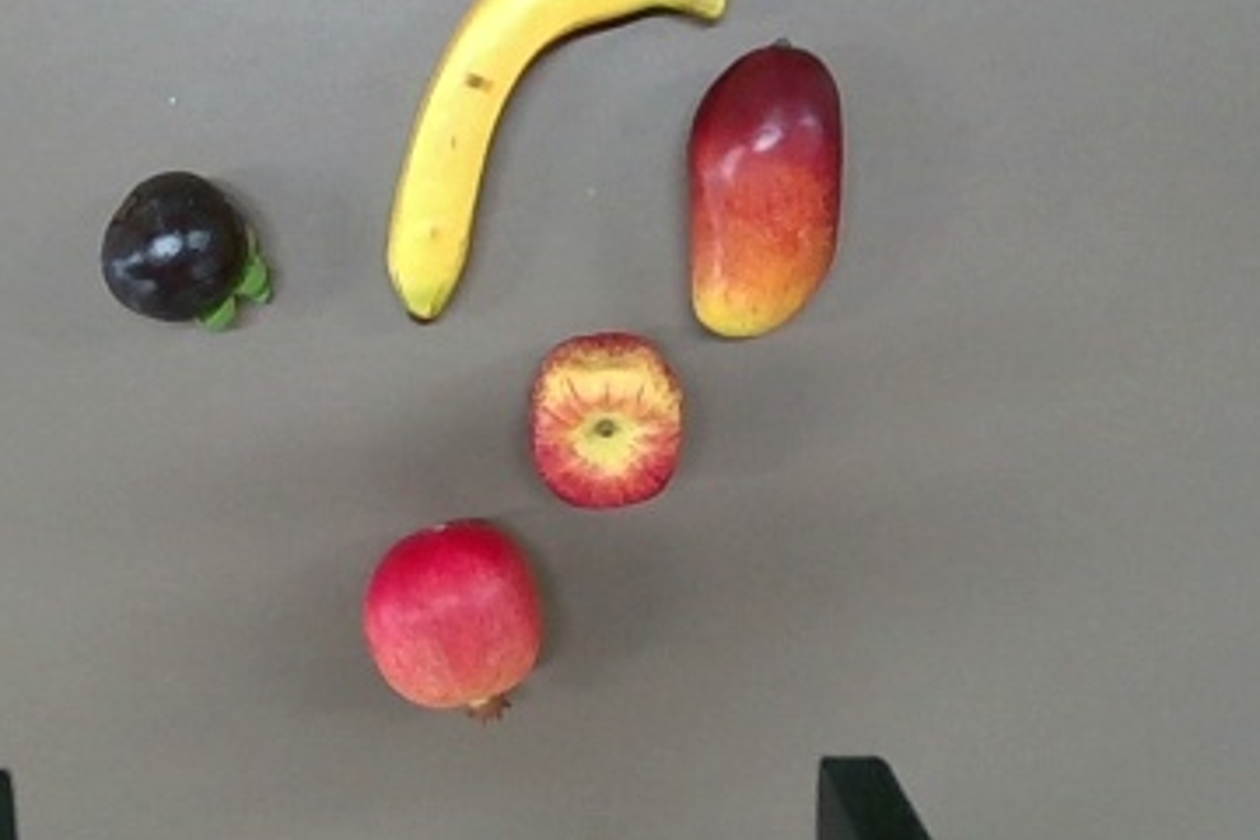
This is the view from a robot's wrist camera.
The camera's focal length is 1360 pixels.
In a Cartesian frame with y pointing up over the image, would subtracting the y of the red round fruit located at (449, 614) from the y of the apple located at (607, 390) give a negative or positive number?
Options: negative | positive
Answer:
positive
Scrolling through this picture from its lower end, which of the apple or the red round fruit located at (449, 614) do you come across first?
Options: the apple | the red round fruit
Answer:
the red round fruit
